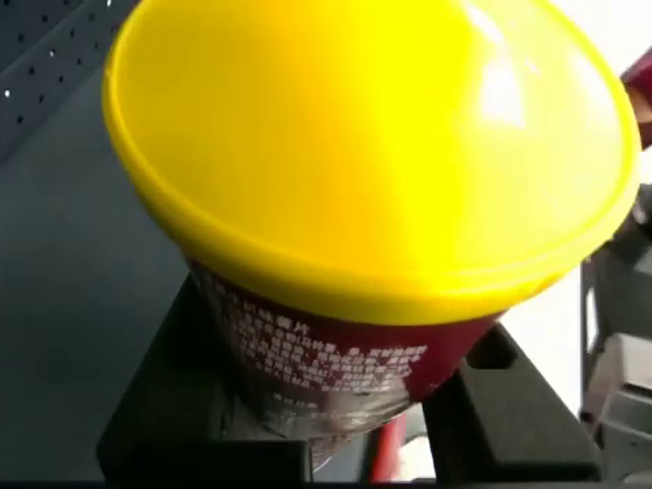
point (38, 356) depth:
228mm
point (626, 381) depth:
408mm
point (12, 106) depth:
291mm
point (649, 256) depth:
489mm
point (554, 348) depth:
489mm
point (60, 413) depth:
216mm
